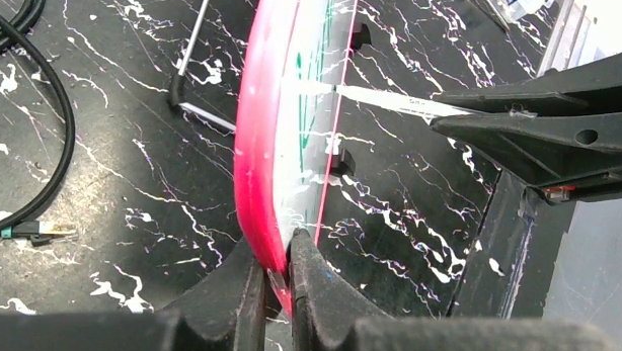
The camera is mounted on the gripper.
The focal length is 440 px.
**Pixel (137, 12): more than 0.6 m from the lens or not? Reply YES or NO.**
NO

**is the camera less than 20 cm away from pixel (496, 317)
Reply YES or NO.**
NO

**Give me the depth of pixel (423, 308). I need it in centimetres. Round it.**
That's 42 cm.

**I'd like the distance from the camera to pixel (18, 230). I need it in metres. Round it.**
Maybe 0.26 m.

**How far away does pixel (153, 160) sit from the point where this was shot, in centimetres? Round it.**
It's about 32 cm away.

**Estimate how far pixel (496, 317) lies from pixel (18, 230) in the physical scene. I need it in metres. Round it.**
Roughly 0.45 m.

